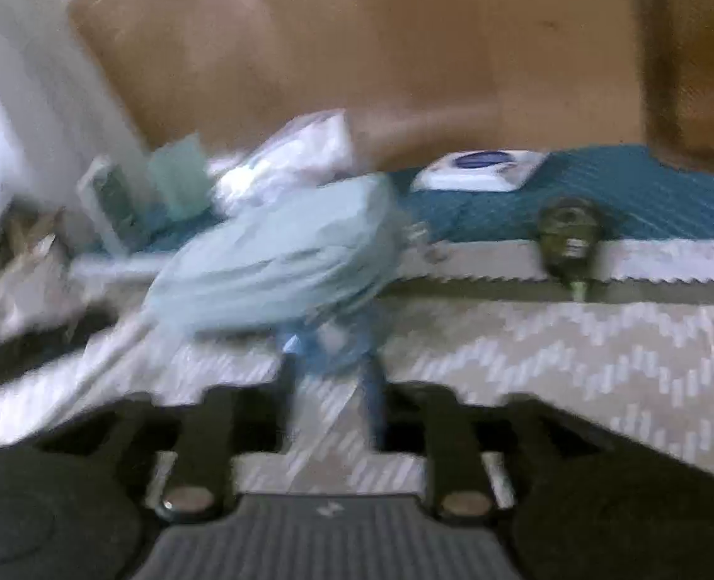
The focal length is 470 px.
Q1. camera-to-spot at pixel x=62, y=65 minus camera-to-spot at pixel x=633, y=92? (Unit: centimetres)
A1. The gap is 27 centimetres.

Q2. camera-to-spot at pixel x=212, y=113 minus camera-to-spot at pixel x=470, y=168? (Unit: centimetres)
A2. The gap is 20 centimetres.

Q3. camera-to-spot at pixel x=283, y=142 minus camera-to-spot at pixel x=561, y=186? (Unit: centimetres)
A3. The gap is 12 centimetres.

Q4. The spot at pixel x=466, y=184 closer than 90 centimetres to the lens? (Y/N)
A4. Y

